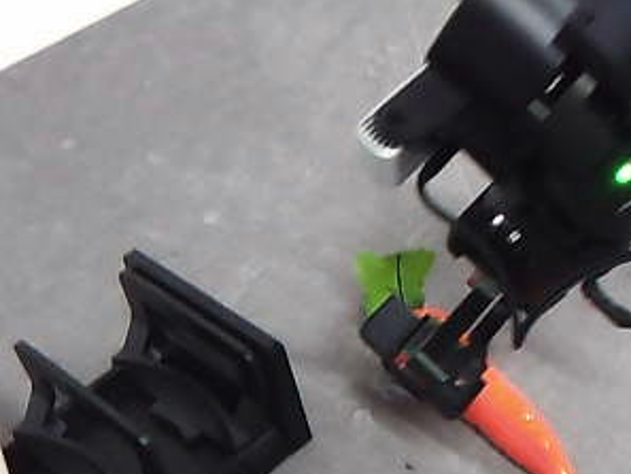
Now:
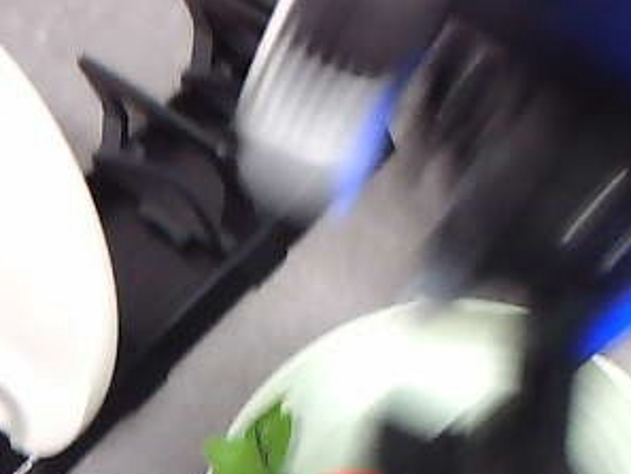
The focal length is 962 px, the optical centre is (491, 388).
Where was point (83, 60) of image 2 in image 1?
[19, 345]
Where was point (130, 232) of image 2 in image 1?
out of view
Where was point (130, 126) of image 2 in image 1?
[56, 404]
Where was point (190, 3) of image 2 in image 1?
[130, 297]
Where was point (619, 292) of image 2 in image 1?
moved
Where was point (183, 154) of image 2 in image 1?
[103, 434]
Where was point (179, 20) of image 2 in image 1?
[116, 302]
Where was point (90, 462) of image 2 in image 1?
out of view
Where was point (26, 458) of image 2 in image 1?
out of view
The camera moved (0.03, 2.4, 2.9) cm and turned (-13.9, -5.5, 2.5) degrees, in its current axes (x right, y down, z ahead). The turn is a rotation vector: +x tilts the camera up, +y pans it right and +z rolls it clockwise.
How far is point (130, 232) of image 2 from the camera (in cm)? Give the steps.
Same point in image 1: out of view, so can't triangulate
Estimated depth ≈ 49.1 cm
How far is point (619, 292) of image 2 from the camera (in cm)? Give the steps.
Same point in image 1: it moved, so can't triangulate
Estimated depth ≈ 19.0 cm
